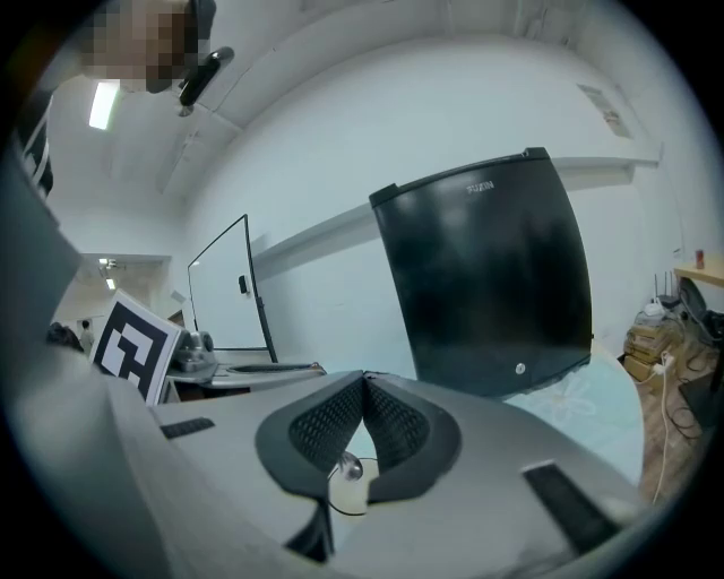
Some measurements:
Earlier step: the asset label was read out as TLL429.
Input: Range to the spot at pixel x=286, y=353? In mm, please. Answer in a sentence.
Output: That's 1294 mm.
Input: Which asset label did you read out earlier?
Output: It was TLL429.
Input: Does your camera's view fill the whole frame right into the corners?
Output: No, it is a round fisheye view with dark corners.
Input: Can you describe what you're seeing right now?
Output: I see my gripper's dark jaws in front of a small black fridge on a pale blue surface, in a white-walled room with a whiteboard and a black-and-white marker to the left.
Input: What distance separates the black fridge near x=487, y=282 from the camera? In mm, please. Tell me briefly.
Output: 257 mm.
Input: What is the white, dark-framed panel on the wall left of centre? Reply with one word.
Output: Whiteboard
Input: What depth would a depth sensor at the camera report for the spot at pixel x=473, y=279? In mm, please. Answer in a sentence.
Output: That's 266 mm.
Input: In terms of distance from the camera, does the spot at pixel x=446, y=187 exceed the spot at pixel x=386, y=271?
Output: no
